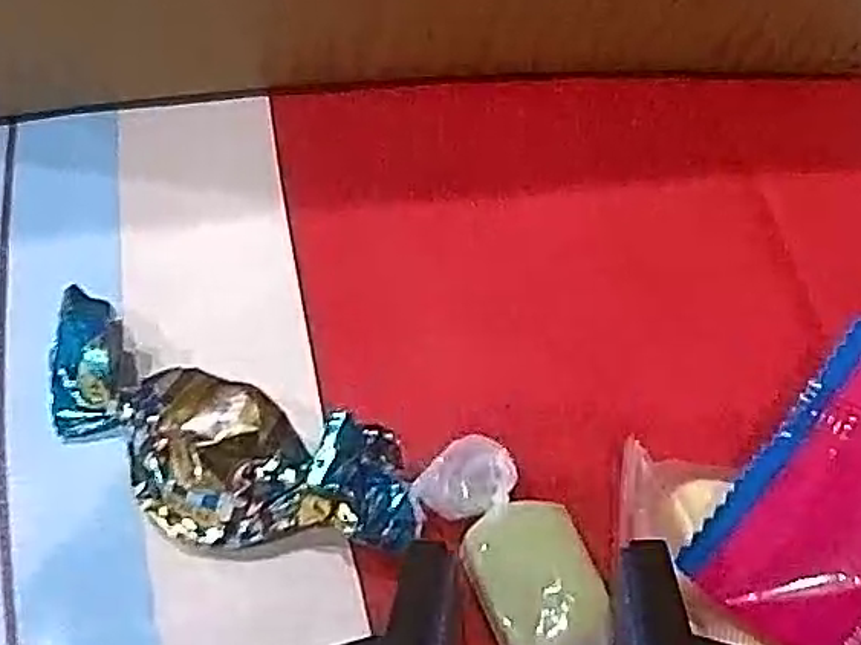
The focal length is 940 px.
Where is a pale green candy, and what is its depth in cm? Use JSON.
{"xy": [542, 590], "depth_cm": 12.7}
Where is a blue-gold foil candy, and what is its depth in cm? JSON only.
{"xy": [219, 460], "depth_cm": 12.0}
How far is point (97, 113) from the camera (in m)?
0.165
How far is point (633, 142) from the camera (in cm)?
19.3
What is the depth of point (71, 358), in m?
0.127
